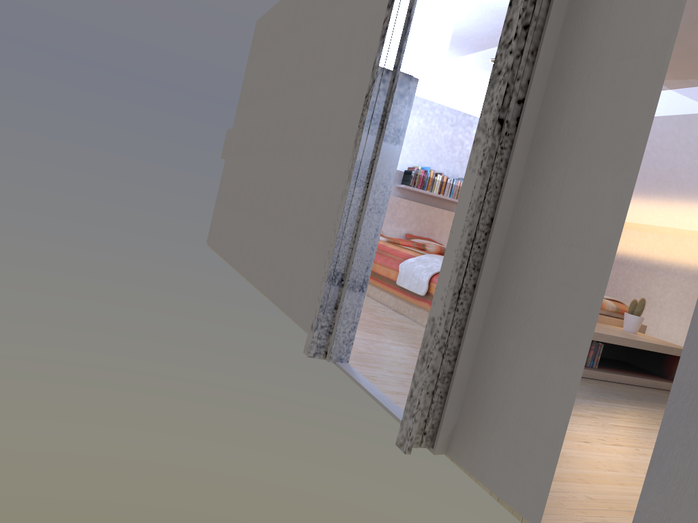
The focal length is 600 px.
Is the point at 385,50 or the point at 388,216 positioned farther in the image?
the point at 388,216

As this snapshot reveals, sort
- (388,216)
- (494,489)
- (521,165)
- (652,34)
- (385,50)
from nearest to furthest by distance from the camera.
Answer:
(652,34) → (494,489) → (521,165) → (385,50) → (388,216)

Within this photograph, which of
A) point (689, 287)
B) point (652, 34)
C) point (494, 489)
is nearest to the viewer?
point (652, 34)

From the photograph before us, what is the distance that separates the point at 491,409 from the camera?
1.78 meters

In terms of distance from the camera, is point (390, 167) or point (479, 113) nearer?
point (390, 167)

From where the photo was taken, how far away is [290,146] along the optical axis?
14.0ft

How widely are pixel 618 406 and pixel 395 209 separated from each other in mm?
4224

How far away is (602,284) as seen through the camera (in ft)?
4.88

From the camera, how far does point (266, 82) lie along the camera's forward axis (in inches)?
211

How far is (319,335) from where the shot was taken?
2.70 metres

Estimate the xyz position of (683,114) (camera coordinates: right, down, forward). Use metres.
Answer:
(2.94, -1.29, 5.31)

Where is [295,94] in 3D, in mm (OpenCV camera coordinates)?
(-389, -1211, 4394)

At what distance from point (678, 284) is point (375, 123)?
4745mm

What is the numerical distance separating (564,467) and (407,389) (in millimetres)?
711

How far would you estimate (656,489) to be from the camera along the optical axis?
1639 millimetres

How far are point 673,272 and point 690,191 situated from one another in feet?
2.94

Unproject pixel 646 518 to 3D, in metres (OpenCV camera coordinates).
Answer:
(0.81, 0.70, 1.65)

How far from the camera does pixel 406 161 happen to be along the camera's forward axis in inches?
284

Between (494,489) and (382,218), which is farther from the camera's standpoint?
(382,218)

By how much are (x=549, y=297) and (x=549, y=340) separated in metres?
0.12

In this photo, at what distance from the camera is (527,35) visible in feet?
5.97

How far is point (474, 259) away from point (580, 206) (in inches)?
14.9

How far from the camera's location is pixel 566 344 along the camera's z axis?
156 centimetres
